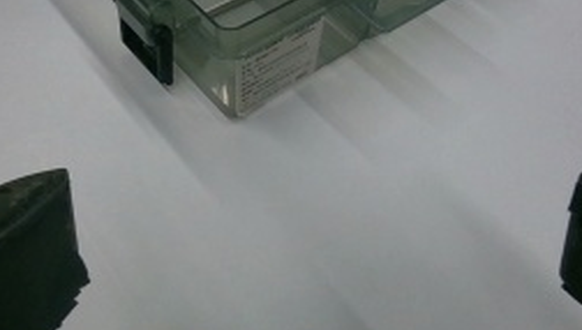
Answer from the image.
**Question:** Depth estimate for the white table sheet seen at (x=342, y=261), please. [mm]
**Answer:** About 146 mm.

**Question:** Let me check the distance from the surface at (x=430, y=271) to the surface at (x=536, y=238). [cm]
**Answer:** About 4 cm.

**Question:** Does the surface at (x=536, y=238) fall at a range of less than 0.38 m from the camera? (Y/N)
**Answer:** Y.

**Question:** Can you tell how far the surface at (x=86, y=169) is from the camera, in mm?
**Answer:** About 156 mm.

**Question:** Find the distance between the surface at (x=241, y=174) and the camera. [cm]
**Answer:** About 16 cm.

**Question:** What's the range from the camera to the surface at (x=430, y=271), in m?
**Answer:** About 0.15 m.

